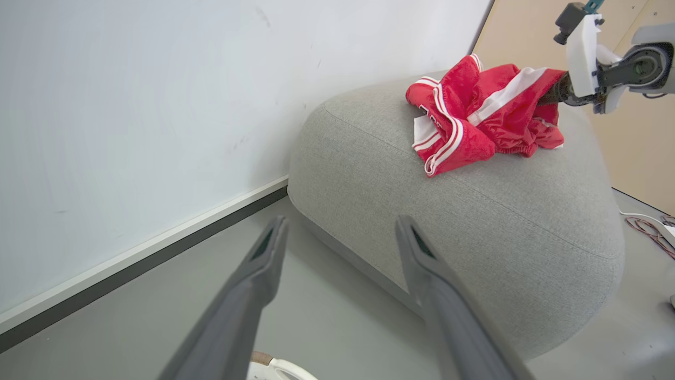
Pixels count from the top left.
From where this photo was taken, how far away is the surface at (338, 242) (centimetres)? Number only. 55.4
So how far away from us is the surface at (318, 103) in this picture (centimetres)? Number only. 69.7
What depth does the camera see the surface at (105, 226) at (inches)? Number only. 16.2
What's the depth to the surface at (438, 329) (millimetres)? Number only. 68
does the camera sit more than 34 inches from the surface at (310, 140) No
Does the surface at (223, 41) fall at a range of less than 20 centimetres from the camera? No
